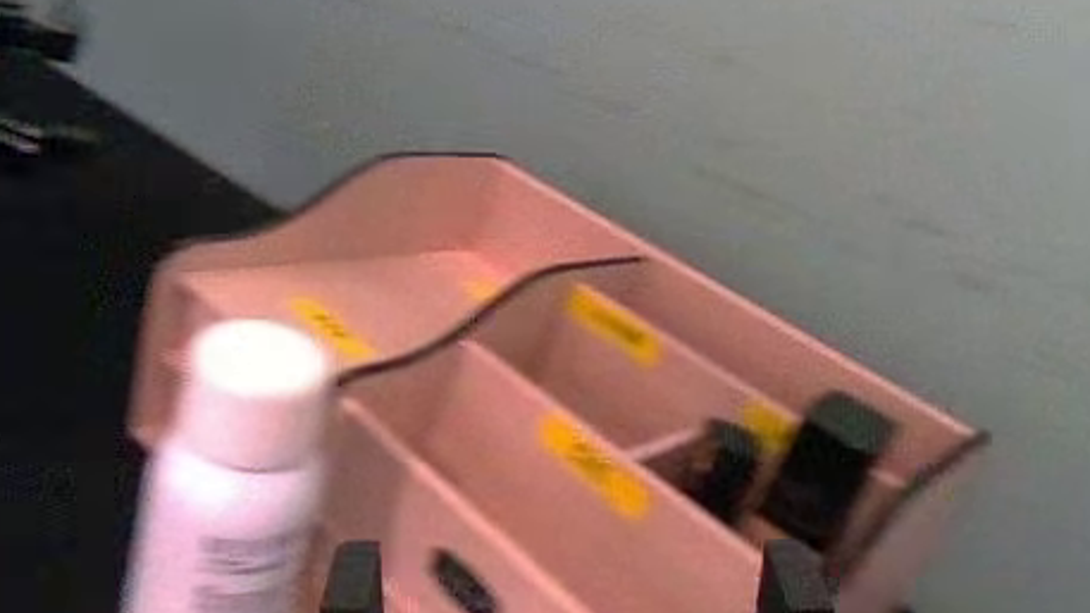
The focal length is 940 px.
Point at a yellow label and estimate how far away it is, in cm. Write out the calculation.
Location: (564, 437)
Opposite edges: (543, 419), (646, 512)
Size in pixels = sqrt((646 - 543)^2 + (512 - 419)^2) = 139 px
Real size: about 5.0 cm
Depth = focal length * real size / size in pixels = 940 * 5.0 / 139 = 33.8 cm
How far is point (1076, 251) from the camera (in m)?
0.419
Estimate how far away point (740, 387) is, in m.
0.357
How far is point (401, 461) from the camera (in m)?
0.310
